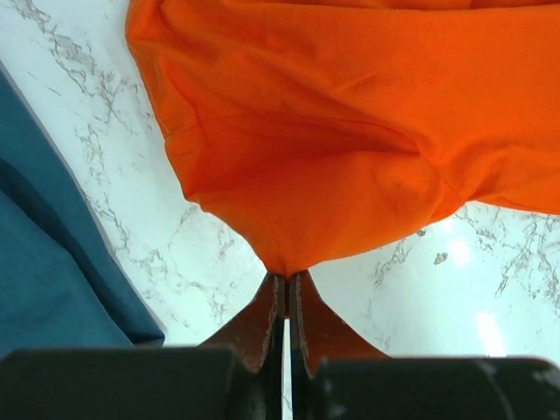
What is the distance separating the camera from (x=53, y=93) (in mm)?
247

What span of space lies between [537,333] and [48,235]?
0.350m

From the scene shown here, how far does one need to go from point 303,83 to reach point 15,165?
0.581ft

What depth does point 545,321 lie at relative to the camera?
0.299m

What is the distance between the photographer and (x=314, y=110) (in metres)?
0.231

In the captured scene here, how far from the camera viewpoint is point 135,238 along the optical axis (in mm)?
272

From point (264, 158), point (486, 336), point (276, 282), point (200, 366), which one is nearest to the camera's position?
point (200, 366)

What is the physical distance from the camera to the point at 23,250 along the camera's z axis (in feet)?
0.794

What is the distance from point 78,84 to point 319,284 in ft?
0.649

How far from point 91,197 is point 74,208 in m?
0.013

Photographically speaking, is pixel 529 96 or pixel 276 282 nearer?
pixel 276 282

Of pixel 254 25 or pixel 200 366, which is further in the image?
pixel 254 25

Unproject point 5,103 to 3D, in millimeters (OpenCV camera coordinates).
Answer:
(-156, -61, 237)

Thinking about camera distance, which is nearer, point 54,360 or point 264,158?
point 54,360

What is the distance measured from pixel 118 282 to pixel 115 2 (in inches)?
6.68

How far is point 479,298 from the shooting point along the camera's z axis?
0.958ft

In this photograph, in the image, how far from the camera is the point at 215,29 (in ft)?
0.715

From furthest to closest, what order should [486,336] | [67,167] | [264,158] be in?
1. [486,336]
2. [67,167]
3. [264,158]

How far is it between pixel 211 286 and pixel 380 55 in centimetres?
18.1

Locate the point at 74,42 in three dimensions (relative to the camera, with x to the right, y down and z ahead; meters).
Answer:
(-0.119, -0.097, 0.241)

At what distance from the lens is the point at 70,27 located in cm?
23.9

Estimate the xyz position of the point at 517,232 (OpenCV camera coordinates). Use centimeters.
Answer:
(16.8, 1.6, 28.0)

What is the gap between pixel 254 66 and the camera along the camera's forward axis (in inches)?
8.65
